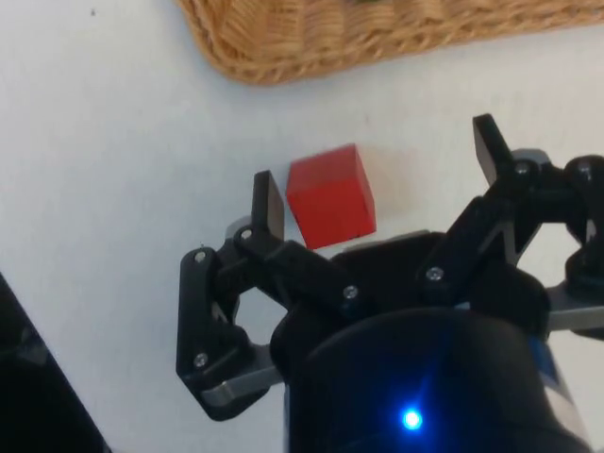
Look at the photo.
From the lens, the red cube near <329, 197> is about 0.37 meters away.
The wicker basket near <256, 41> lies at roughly 0.33 meters from the camera.
